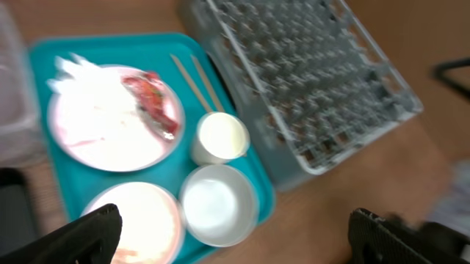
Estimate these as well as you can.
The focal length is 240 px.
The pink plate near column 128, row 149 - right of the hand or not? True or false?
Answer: False
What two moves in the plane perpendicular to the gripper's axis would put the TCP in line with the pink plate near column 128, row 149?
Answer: Left 6.7 inches; down 4.6 inches
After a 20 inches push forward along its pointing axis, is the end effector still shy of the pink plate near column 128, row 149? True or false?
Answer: False
